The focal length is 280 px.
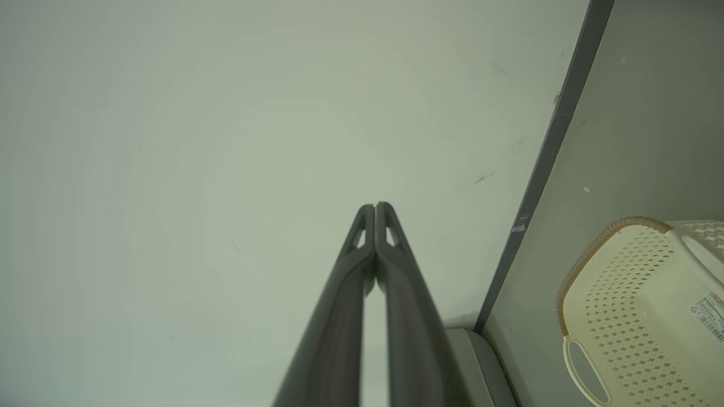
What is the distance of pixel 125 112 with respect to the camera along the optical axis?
1.418 feet

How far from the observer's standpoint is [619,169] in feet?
1.49

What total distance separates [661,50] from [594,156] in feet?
0.61

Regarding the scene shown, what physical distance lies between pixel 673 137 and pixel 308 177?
1.843ft

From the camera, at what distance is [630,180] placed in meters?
0.44

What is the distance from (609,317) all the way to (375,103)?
534 millimetres

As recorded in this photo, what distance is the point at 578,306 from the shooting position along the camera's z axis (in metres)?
0.46

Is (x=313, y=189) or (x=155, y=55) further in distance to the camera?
(x=313, y=189)

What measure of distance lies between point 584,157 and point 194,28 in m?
0.69

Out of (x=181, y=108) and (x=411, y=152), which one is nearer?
(x=181, y=108)

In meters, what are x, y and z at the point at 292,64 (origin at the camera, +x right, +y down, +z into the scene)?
(-0.110, -0.217, 0.448)

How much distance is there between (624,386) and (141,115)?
2.736 feet

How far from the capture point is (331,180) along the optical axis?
0.57m

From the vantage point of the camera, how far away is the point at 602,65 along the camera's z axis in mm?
454

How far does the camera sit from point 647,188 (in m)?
0.41

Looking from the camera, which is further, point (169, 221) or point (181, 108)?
point (169, 221)

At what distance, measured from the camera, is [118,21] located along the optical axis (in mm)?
368

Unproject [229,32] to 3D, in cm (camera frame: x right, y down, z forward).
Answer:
(-19.3, -24.5, 40.5)

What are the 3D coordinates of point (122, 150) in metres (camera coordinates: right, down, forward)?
(-0.400, -0.084, 0.461)

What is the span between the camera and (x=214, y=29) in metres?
0.40

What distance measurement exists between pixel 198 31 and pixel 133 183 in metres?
0.29
